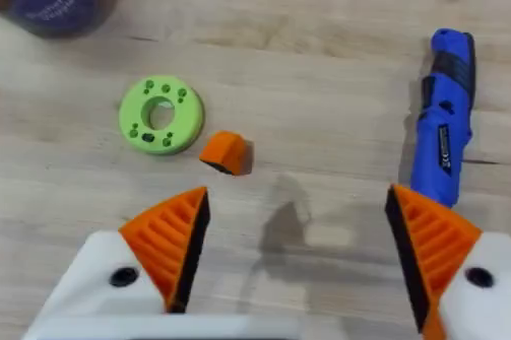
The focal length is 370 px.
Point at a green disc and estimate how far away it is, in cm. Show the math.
Pixel: (156, 90)
Endpoints: (119, 115), (202, 115)
Apparent size = 202 - 119 = 83 px
Physical size: about 9.1 cm
Distance = focal length * physical size / apparent size = 370 * 9.1 / 83 = 40.6 cm
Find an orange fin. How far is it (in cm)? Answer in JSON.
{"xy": [226, 148], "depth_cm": 34.1}
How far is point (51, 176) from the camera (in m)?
0.423
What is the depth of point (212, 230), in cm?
40.7
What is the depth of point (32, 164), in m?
0.426
